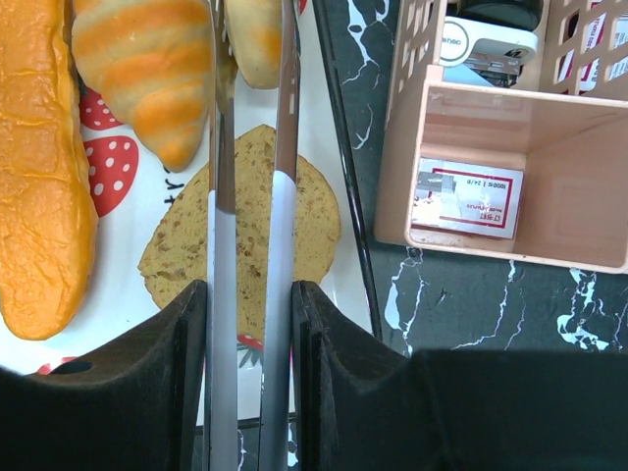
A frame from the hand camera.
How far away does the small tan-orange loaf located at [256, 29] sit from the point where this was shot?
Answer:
20.2 centimeters from the camera.
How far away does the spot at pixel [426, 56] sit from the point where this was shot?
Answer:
17.9 centimeters from the camera.
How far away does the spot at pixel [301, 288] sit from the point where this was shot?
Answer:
13.1 centimeters from the camera.
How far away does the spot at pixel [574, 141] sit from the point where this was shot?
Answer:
20.9 centimeters from the camera.
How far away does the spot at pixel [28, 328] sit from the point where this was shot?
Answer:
21.5 centimeters from the camera.
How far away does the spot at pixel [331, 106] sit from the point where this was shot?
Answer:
23.9 centimeters from the camera.
